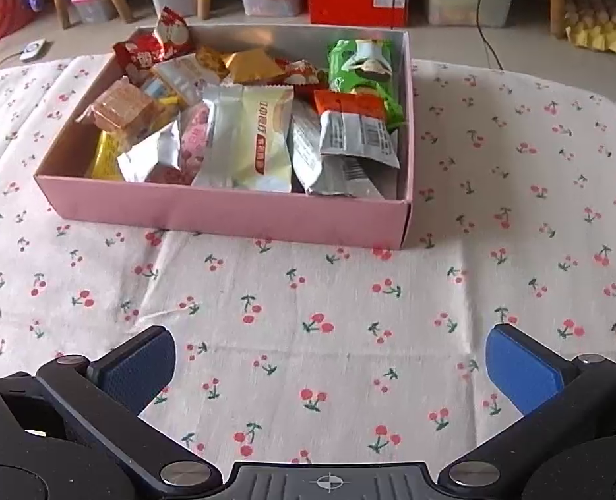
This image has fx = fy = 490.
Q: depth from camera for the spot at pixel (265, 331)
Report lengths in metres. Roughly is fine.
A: Roughly 0.28 m from the viewpoint.
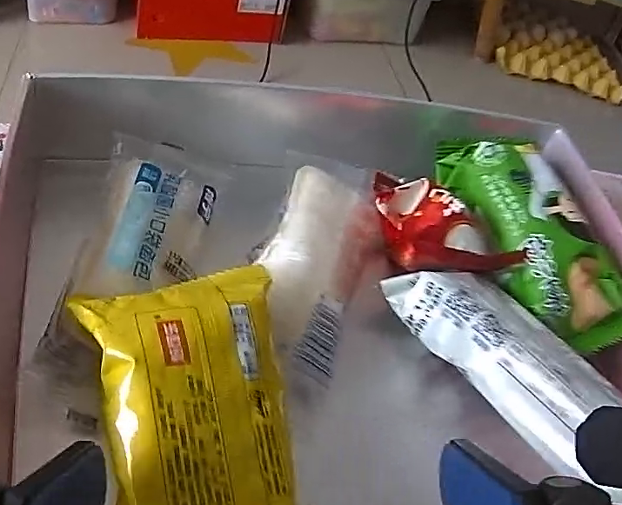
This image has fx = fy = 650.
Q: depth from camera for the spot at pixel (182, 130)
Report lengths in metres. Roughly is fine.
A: Roughly 0.26 m from the viewpoint.
